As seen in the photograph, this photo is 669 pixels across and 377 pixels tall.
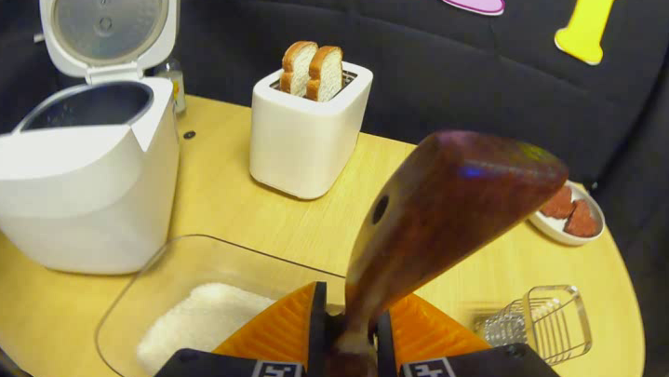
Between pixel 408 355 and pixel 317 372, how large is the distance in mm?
30

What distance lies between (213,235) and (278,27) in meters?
0.509

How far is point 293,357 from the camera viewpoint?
0.083 metres

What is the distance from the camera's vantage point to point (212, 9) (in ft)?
1.749

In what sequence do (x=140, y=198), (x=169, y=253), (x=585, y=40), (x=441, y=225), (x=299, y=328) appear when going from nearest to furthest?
(x=441, y=225) → (x=299, y=328) → (x=140, y=198) → (x=169, y=253) → (x=585, y=40)

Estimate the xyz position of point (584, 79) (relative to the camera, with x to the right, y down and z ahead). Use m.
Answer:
(0.619, -0.277, 0.497)

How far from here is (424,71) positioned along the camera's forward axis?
580 mm

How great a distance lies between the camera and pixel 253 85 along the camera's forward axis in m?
0.672

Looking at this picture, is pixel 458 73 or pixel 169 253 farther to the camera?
pixel 458 73

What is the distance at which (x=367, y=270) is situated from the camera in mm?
85

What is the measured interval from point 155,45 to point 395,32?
46.1 cm

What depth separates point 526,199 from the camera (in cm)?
5.3

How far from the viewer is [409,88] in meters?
0.615

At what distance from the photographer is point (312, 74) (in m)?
0.344

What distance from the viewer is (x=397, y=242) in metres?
0.073

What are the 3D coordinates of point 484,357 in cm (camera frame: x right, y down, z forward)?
(4.3, 6.0, 6.8)

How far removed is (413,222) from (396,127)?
25.83 inches

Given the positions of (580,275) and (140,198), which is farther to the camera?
(580,275)

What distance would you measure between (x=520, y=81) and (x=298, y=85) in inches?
20.53

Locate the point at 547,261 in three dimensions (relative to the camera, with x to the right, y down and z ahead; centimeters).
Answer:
(31.6, 13.8, 35.8)

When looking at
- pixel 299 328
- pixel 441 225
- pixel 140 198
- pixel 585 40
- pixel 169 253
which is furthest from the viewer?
pixel 585 40

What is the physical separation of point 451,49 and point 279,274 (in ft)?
1.884

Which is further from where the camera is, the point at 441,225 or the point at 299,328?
the point at 299,328
